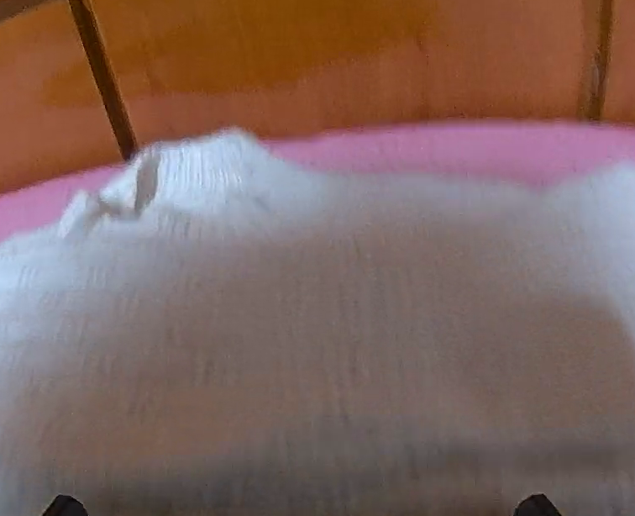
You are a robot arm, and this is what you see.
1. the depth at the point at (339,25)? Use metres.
0.323
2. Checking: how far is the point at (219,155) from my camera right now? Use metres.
0.277
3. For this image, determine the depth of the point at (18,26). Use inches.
12.6
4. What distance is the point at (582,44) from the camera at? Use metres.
0.307
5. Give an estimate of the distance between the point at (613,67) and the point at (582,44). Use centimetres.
3.3
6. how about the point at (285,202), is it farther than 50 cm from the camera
No
